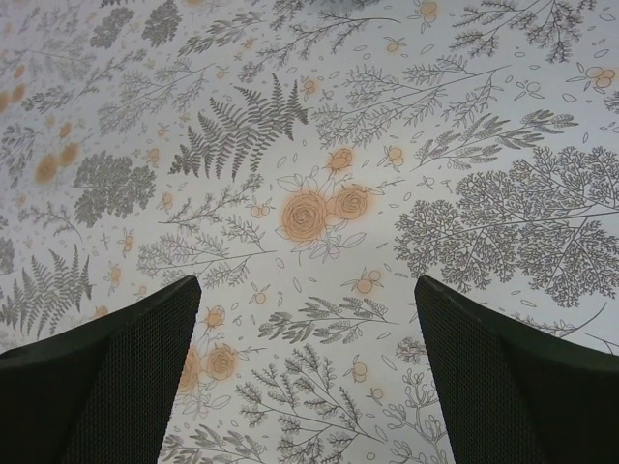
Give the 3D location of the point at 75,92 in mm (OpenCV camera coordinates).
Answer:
(-300, -185, 482)

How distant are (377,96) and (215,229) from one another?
0.185 meters

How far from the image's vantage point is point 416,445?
0.250 m

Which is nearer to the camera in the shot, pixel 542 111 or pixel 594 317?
pixel 594 317

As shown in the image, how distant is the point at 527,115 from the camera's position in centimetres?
26.7

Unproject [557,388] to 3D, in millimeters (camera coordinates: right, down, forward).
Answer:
(42, 26, 64)

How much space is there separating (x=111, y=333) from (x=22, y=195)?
0.509 m

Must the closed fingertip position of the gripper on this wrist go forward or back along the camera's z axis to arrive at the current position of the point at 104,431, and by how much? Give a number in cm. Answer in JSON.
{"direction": "back", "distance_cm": 6.7}

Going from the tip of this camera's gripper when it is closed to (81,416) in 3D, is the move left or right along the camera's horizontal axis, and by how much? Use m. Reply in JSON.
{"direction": "left", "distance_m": 0.043}

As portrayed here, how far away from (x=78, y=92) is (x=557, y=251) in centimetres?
54.8

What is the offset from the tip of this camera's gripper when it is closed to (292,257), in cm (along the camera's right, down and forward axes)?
(-1.3, -0.2, 16.5)

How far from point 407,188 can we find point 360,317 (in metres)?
0.103

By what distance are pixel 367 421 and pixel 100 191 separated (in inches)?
14.37

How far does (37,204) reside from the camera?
1.517 feet

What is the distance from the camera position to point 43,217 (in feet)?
1.485

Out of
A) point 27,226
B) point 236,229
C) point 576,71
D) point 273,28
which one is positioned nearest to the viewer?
point 576,71

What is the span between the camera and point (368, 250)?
0.953ft

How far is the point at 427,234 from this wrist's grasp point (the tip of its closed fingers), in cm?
15.5

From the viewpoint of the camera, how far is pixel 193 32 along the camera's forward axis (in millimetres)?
419

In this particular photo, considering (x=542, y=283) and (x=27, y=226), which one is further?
(x=27, y=226)

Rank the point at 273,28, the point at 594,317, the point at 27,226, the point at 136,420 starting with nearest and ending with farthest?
1. the point at 136,420
2. the point at 594,317
3. the point at 273,28
4. the point at 27,226

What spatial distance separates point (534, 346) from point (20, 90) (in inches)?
27.00

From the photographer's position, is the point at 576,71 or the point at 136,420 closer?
the point at 136,420

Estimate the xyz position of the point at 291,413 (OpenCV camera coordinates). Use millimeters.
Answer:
(-14, 134, 287)

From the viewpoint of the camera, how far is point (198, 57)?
408mm

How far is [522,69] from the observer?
274 millimetres

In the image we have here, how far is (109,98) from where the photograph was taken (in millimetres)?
452
